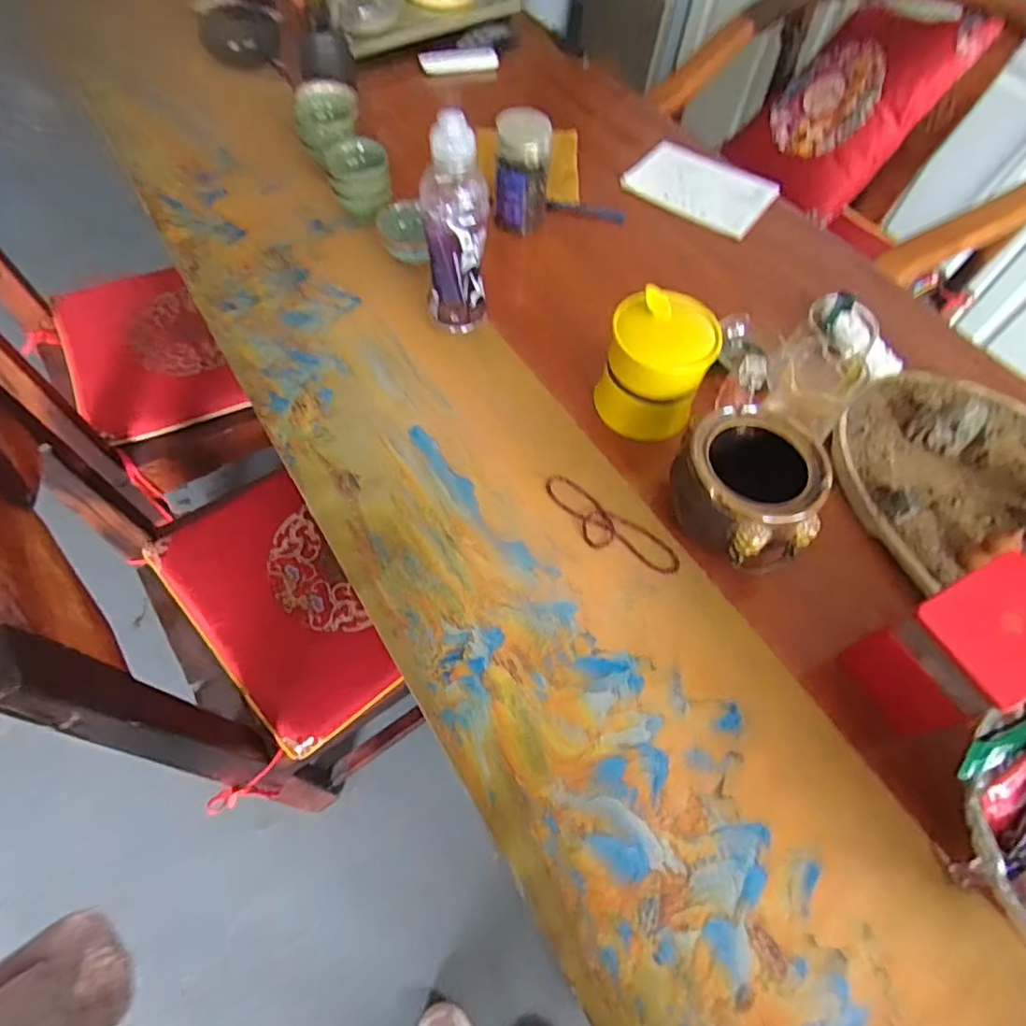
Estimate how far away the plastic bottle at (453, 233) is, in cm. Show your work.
Edge pixels: (453, 107), (453, 332)
Physical size ≈ 24.1 cm
Size in pixels = 332 − 107 = 225 px
Focal length ≈ 600 px
Depth = focal length × physical size ÷ size in pixels = 600 × 24.1 ÷ 225 = 64.3 cm
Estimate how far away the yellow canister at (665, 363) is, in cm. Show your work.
Edge pixels: (680, 292), (634, 441)
Physical size ≈ 16.6 cm
Size in pixels = √((680 − 634)² + (441 − 292)²) = 156 px
Depth = focal length × physical size ÷ size in pixels = 600 × 16.6 ÷ 156 = 63.8 cm
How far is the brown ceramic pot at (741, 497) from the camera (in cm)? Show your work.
Edge pixels: (750, 405), (750, 569)
Physical size ≈ 15.6 cm
Size in pixels = 569 − 405 = 164 px
Depth = focal length × physical size ÷ size in pixels = 600 × 15.6 ÷ 164 = 57.1 cm
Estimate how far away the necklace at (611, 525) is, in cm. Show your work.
Edge pixels: (544, 485), (678, 572)
Physical size ≈ 16.1 cm
Size in pixels = √((678 − 544)² + (572 − 485)²) = 160 px
Depth = focal length × physical size ÷ size in pixels = 600 × 16.1 ÷ 160 = 60.4 cm
